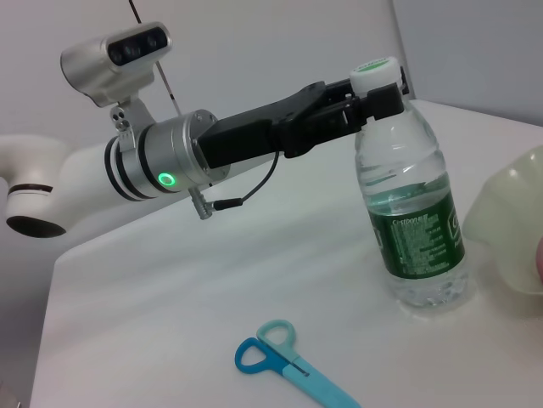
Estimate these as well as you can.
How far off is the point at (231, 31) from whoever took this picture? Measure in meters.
0.729 meters
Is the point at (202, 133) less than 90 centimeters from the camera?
Yes
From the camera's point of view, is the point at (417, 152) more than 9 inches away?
Yes
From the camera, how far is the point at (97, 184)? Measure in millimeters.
423 millimeters
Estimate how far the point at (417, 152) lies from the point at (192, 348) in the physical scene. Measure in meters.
0.243 meters
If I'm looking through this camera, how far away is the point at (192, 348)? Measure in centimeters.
43.1 centimeters
